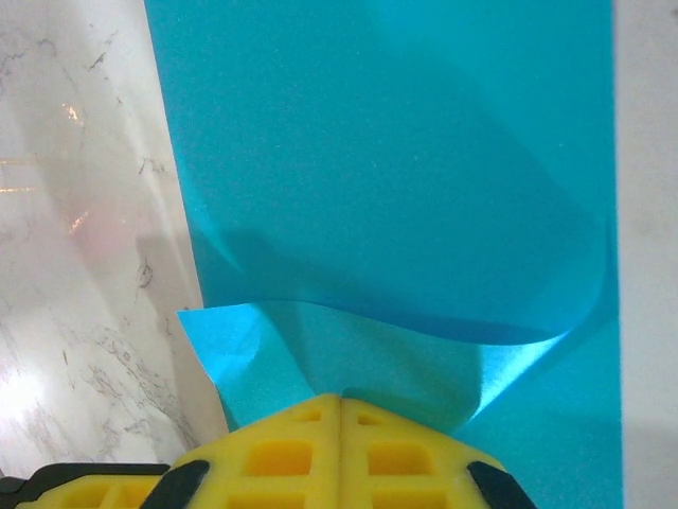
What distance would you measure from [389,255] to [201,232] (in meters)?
0.061

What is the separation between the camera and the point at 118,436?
7.50 inches

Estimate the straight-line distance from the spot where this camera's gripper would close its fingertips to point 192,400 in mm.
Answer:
68

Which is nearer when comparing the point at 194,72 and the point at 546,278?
the point at 546,278

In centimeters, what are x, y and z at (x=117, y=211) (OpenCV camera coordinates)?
(-7.8, -1.6, 14.6)

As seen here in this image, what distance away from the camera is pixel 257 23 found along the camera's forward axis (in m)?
0.087

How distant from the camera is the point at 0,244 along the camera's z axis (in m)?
0.254

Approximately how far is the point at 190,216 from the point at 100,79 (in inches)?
2.45

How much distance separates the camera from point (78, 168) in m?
0.159

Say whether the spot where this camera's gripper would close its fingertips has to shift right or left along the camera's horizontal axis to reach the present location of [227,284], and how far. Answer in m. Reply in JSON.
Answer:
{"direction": "left", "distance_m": 0.031}

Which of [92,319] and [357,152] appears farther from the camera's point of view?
[92,319]

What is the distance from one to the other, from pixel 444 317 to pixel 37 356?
10.76 inches

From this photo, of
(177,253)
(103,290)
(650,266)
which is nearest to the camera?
(650,266)

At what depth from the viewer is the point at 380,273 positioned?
0.260 ft

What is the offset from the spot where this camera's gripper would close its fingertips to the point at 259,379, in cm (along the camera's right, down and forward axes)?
(-2.1, -0.4, 1.6)

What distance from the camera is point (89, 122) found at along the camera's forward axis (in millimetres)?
146

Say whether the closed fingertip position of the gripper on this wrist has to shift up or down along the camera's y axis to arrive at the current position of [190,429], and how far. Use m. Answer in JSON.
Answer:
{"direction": "down", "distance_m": 0.023}

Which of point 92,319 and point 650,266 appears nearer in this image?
point 650,266

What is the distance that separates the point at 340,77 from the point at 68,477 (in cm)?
13.4

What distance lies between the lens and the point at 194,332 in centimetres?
11.4

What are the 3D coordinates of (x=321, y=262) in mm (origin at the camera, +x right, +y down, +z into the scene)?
(-4, 1, 89)

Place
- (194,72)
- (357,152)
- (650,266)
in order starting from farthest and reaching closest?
(194,72) > (357,152) > (650,266)

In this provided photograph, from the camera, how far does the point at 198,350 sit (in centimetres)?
11.5

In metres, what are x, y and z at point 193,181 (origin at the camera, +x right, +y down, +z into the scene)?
(-0.040, -0.021, 0.113)

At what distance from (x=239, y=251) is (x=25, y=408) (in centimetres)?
30.0

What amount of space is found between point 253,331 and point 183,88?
0.214 feet

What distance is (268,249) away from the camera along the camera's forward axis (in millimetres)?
99
